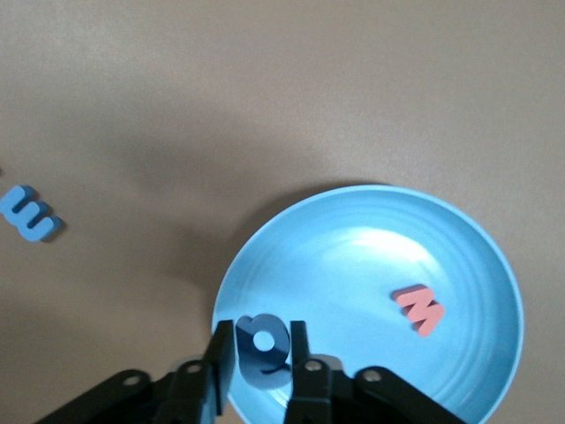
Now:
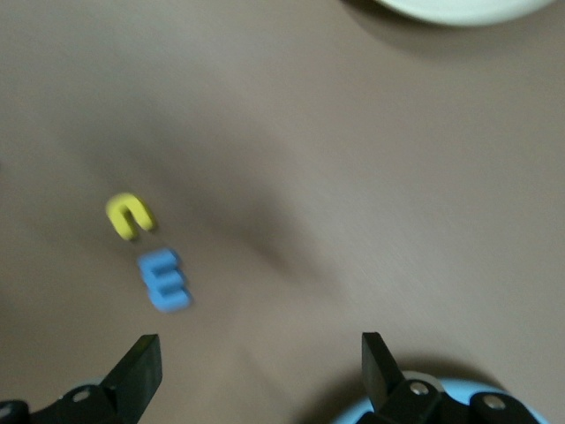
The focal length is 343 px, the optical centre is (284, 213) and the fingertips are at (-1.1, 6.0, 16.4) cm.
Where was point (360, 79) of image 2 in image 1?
out of view
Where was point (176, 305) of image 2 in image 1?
[45, 231]
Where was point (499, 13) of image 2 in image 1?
out of view
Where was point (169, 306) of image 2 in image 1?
[40, 234]
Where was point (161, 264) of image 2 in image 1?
[17, 201]
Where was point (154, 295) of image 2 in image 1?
[23, 230]
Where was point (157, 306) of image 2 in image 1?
[28, 237]
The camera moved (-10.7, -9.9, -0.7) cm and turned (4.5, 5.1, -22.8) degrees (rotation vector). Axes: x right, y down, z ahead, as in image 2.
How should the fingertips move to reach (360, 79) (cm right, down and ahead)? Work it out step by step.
Match in image 1: out of view, so can't triangulate
Estimated depth ≈ 22.5 cm
Right of the camera = (x − centre x) × depth / focal length = (360 − 284) × 22.5 / 343 = 5.0 cm
Down from the camera = (y − centre y) × depth / focal length = (79 − 213) × 22.5 / 343 = -8.8 cm
Offset = (right, down, depth) − fingertips = (5.0, -8.8, 22.5) − (-1.1, 6.0, 16.4) = (6.1, -14.8, 6.1) cm
Between the fingers? no
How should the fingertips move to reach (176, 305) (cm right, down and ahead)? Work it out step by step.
Match in image 1: (45, 231)
Lens distortion: small
Corrected for the turn = (45, 231) rotated by (-4.5, -5.1, 22.8) degrees = (6, 153)
Disparity in x = 6 − 176 = -170 px
Pixels from centre = 6 − 284 = -278 px
Depth = (focal length × move right − pixels from centre × move ahead) / disparity = (343 × (-10.7) − (-278) × (-0.7)) / (-170) = (-3670.1 − 194.6) / (-170) = -3864.7 / (-170) = 22.7 cm
Right of the camera = (x − centre x) × depth / focal length = (176 − 284) × 22.7 / 343 = -7.1 cm
Down from the camera = (y − centre y) × depth / focal length = (305 − 213) × 22.7 / 343 = 6.1 cm
Offset = (right, down, depth) − fingertips = (-7.1, 6.1, 22.7) − (-1.1, 6.0, 16.4) = (-6.0, 0.1, 6.3) cm
Between the fingers? no
